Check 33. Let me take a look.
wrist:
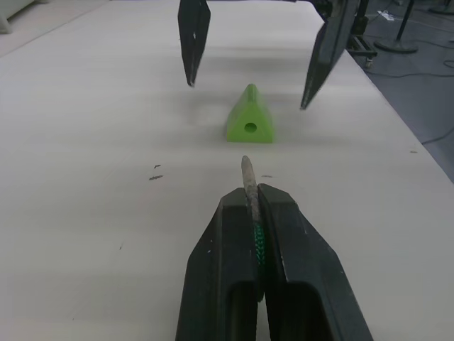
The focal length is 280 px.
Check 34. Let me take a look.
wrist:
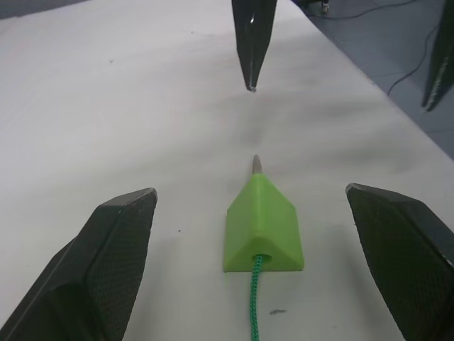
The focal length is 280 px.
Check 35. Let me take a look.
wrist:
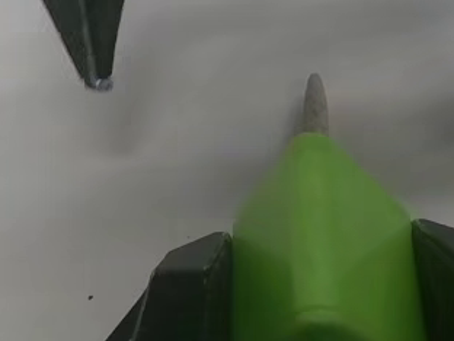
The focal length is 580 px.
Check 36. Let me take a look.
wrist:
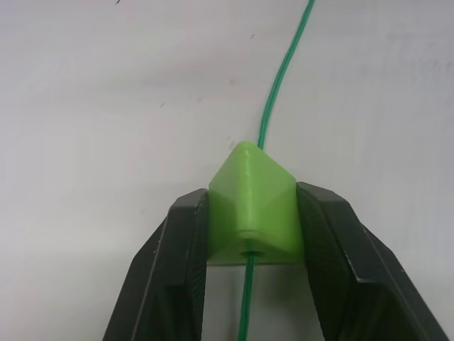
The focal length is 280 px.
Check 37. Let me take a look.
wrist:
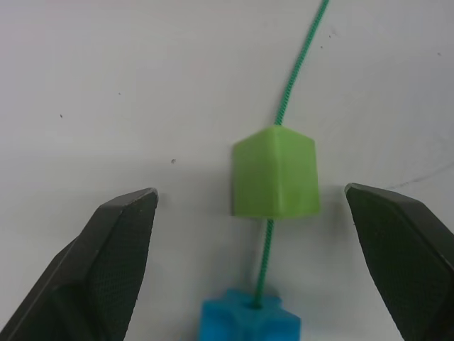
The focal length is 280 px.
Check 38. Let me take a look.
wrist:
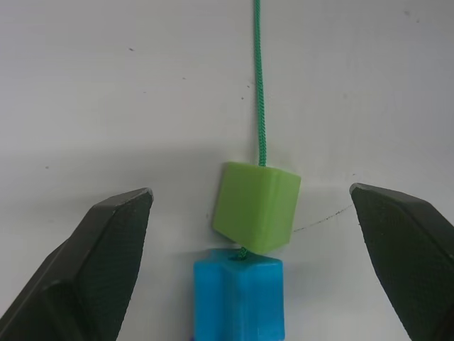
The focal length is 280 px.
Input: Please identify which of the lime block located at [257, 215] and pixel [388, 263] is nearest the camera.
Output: pixel [388, 263]
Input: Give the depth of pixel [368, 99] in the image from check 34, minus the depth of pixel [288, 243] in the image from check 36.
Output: 10.0 cm
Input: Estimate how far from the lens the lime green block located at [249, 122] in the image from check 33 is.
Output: 17.3 cm
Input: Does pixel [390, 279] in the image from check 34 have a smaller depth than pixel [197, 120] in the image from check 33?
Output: yes
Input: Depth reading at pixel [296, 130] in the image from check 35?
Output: 11.8 cm
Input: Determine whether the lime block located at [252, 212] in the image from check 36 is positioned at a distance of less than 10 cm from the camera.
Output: yes
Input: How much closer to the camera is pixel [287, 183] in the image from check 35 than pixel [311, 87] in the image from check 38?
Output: 4.3 cm
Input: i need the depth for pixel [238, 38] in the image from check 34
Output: 12.5 cm
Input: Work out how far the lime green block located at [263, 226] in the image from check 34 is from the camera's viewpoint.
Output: 9.8 cm
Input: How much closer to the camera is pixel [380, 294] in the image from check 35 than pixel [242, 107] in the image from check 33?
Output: 9.5 cm
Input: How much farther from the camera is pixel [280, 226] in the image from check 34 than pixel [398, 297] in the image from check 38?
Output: 3.1 cm
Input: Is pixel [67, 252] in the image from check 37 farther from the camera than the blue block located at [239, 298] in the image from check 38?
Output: no
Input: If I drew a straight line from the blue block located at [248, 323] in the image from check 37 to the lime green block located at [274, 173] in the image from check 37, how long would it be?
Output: 4.5 cm
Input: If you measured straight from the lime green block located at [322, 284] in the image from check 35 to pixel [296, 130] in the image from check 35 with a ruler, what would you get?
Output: 5.1 cm
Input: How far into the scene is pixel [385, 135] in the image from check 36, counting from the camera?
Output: 11.4 cm
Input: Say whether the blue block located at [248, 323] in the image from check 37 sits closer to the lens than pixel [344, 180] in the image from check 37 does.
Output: yes
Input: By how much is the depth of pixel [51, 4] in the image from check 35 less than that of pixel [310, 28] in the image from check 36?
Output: 4.6 cm
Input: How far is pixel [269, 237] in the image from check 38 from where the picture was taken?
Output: 9.9 cm
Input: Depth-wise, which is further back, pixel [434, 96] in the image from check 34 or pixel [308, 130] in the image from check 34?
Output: pixel [308, 130] in the image from check 34
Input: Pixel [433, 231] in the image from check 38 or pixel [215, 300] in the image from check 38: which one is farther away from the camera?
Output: pixel [215, 300] in the image from check 38
